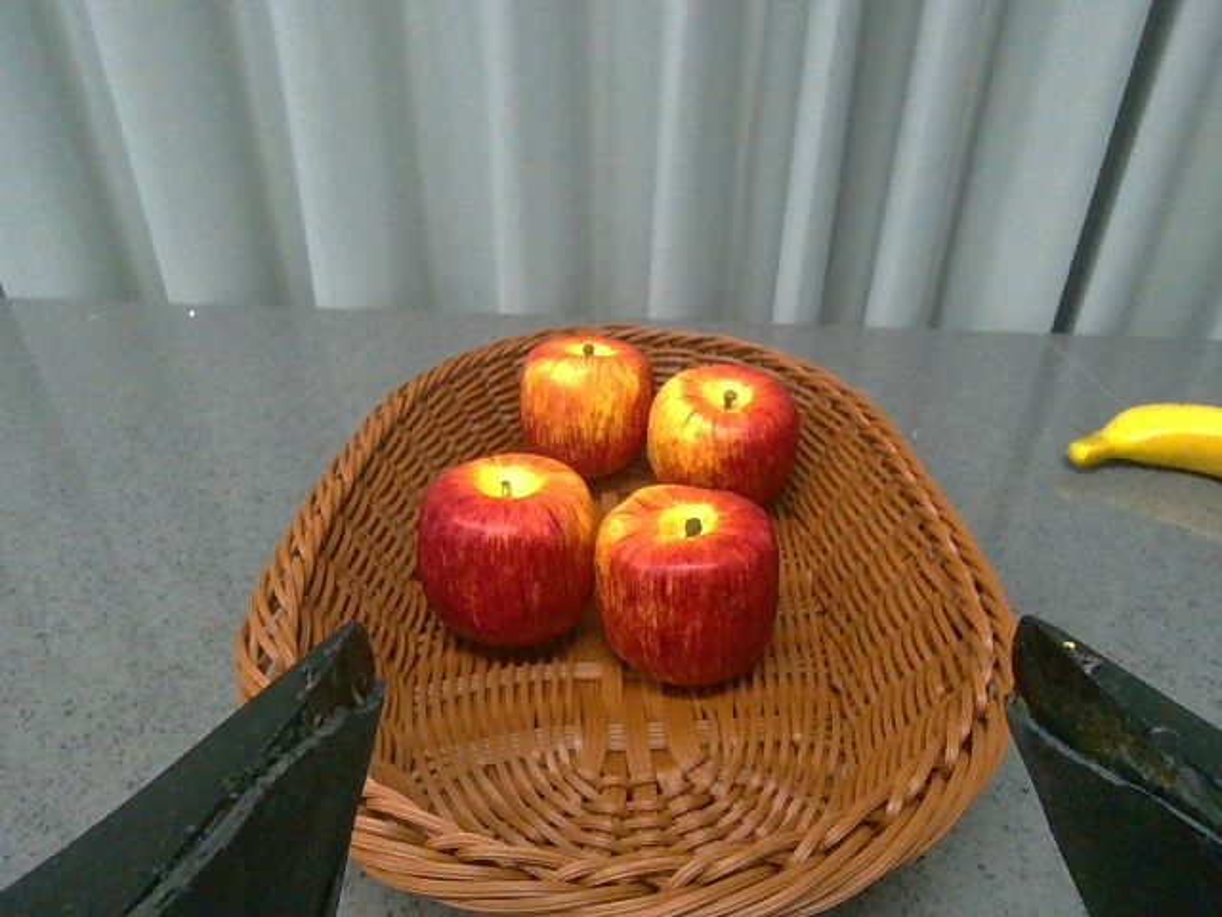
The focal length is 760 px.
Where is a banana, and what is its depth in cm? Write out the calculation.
Position in the image: (1152, 434)
Edge pixels: (1145, 462), (1150, 405)
Apparent span = √((1150 - 1145)² + (462 - 405)²) = 57 px
Real span ≈ 3.4 cm
Depth = focal length × real span / apparent span = 760 × 3.4 / 57 = 45.3 cm
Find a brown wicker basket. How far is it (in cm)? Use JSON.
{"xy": [545, 782], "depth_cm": 24.3}
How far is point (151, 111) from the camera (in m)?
0.599
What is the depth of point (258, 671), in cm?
20.6
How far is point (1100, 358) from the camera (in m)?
0.608
